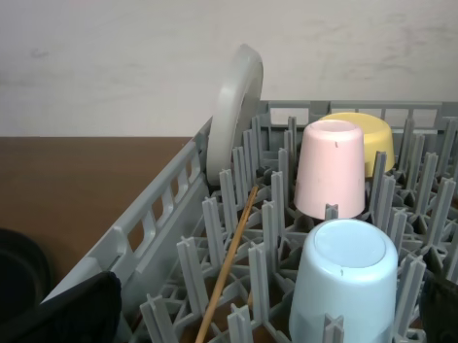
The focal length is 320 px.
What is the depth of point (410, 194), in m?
0.403
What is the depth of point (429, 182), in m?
0.345
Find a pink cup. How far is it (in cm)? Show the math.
Pixel: (331, 170)
Edge pixels: (298, 169), (363, 169)
Span in the image = 363 - 298 = 65 px
Actual span ≈ 6.3 cm
Depth = focal length · actual span / span in the image = 320 · 6.3 / 65 = 31.0 cm
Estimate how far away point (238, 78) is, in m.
0.331
